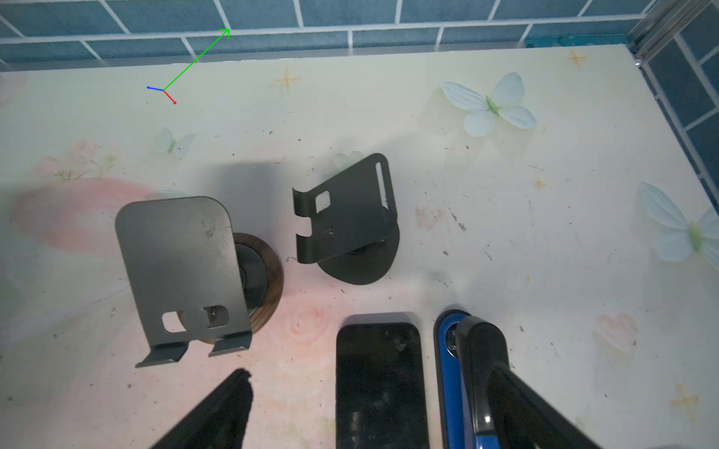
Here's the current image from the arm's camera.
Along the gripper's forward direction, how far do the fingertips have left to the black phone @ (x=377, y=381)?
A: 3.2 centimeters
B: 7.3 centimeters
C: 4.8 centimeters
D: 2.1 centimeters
B: 7.3 centimeters
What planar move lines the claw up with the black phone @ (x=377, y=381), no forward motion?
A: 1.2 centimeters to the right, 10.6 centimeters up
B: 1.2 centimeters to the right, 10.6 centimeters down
B: 1.2 centimeters to the right, 10.6 centimeters down
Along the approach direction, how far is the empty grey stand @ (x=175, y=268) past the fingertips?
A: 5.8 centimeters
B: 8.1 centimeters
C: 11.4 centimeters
B: 8.1 centimeters
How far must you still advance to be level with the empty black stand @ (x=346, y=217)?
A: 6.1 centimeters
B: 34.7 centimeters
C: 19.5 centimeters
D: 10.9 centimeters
D: 10.9 centimeters
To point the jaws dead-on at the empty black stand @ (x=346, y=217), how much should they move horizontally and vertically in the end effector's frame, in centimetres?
1.1 centimeters to the left, 1.4 centimeters up.
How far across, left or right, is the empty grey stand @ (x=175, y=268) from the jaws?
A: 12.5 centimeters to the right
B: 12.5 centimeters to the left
B: 12.5 centimeters to the left
